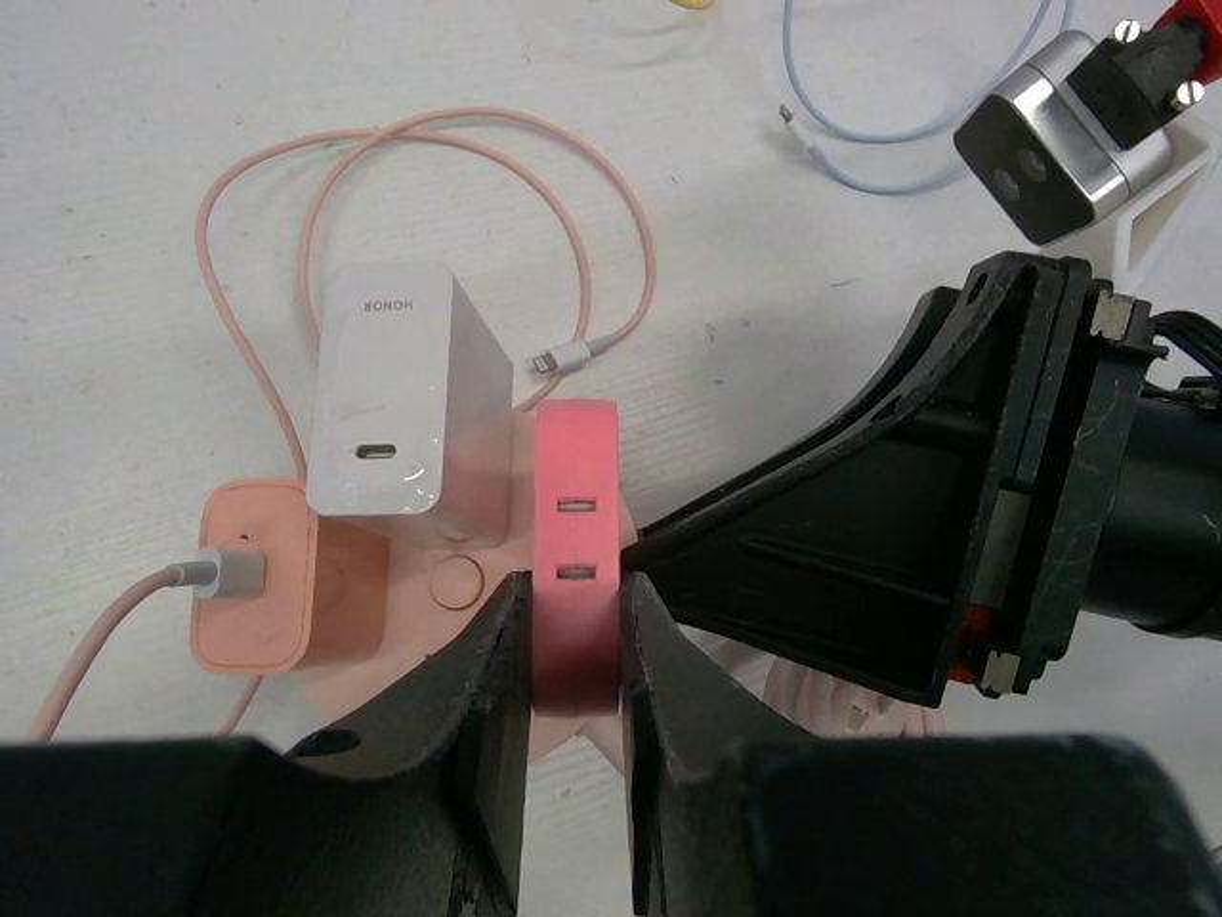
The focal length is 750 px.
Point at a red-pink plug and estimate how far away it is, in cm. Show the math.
Location: (571, 554)
Edge pixels: (574, 713), (578, 400)
Size in pixels = √((578 - 574)² + (713 - 400)²) = 313 px
Real size ≈ 5.9 cm
Distance from the camera = focal length × real size / size in pixels = 750 × 5.9 / 313 = 14.1 cm
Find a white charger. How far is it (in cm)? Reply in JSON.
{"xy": [403, 402], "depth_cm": 14.7}
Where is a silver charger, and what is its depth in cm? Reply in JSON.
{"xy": [1053, 153], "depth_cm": 17.0}
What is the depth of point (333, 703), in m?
0.19
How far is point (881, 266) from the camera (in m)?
0.32
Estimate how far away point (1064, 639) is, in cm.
15.8
